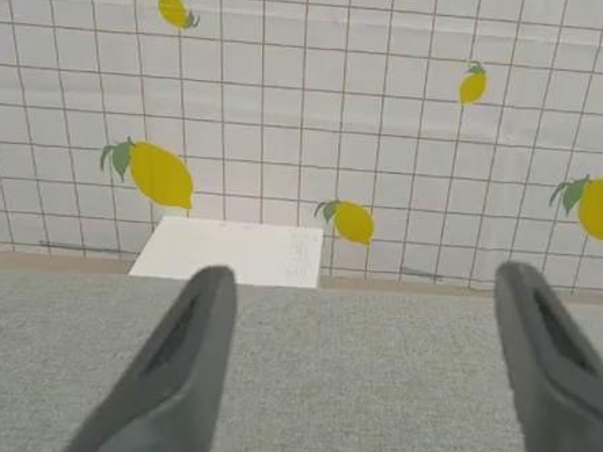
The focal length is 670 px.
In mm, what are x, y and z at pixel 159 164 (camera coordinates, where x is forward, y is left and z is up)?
(891, 186, 81)

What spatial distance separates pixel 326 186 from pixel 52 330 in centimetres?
57.8

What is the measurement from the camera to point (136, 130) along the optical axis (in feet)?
2.858

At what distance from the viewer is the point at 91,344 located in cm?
33.6

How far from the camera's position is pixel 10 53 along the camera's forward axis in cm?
83.4

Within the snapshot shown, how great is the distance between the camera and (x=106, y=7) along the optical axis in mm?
800

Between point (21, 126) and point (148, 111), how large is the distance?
17.0 centimetres

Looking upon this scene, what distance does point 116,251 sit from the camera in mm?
961

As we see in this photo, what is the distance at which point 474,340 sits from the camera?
343mm

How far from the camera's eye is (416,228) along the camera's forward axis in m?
0.906

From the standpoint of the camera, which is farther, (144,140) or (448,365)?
(144,140)

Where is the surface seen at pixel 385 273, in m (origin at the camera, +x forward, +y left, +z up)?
(0.941, -0.118, -0.067)

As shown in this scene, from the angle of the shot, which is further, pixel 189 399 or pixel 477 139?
pixel 477 139

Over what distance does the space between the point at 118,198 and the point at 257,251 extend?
213 millimetres

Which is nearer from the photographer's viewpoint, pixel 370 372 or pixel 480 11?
pixel 370 372

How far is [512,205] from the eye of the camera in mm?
879

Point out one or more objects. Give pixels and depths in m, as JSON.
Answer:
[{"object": "lemon-patterned wall panel", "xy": [234, 18], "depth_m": 0.795}]

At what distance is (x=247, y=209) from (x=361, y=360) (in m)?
0.603
